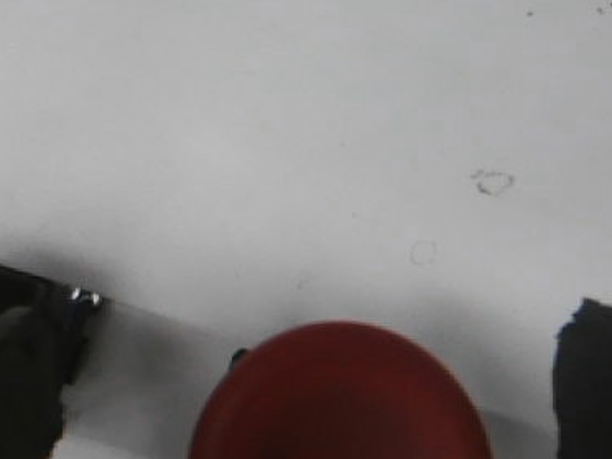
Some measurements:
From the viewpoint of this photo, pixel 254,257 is 18.4 cm away.
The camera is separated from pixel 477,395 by 17.8 cm.
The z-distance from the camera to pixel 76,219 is 18.6 cm.
